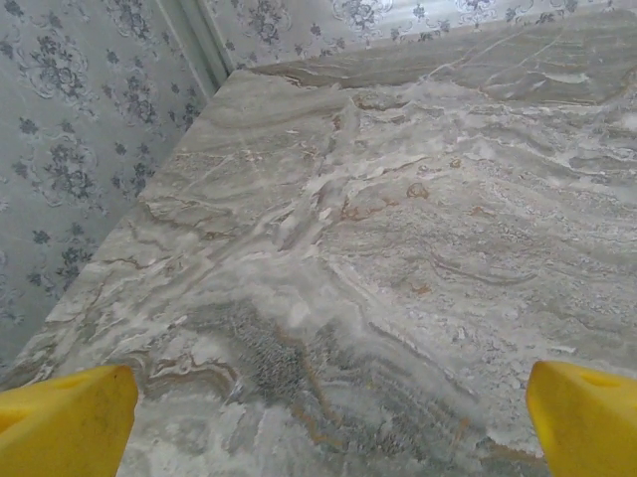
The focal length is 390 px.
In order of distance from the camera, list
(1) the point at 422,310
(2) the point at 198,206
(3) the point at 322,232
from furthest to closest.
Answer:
(2) the point at 198,206
(3) the point at 322,232
(1) the point at 422,310

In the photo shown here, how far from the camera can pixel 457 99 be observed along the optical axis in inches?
11.96

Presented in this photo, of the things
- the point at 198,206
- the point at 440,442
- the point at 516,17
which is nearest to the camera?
the point at 440,442

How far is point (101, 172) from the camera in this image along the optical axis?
0.35m

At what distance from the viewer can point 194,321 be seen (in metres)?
0.22

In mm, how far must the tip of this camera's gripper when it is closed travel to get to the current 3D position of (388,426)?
84

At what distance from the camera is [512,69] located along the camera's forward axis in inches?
12.31

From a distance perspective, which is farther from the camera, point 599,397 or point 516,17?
point 516,17

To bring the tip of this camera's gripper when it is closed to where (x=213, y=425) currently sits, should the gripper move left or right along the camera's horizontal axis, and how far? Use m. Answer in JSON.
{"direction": "left", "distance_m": 0.049}

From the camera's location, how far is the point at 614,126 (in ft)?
0.79

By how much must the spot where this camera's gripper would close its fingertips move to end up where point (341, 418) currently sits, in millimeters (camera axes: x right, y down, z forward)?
(9, 42, 73)

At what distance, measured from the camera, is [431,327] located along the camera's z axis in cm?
18.4

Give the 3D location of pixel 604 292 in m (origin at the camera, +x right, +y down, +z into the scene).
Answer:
(0.130, 0.024, 0.174)

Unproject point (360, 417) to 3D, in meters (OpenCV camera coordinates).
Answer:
(0.019, 0.076, 0.164)

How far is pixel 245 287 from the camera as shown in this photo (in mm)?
229

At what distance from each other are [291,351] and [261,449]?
0.05 meters

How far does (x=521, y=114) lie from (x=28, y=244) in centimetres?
37.6

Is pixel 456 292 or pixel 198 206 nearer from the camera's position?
pixel 456 292

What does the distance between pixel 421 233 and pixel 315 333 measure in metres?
0.08

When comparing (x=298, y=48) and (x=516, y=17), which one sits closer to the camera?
(x=516, y=17)

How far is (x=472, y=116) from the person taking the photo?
28.4cm

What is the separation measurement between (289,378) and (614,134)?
24.1 centimetres

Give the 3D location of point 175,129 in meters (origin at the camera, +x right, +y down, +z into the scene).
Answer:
(-0.161, -0.125, 0.445)

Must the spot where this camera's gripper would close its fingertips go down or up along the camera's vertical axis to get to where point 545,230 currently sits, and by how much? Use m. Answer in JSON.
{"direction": "up", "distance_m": 0.039}

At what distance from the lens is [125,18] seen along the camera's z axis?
0.38 m

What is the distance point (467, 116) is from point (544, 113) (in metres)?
0.05

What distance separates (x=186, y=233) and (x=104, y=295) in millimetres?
67
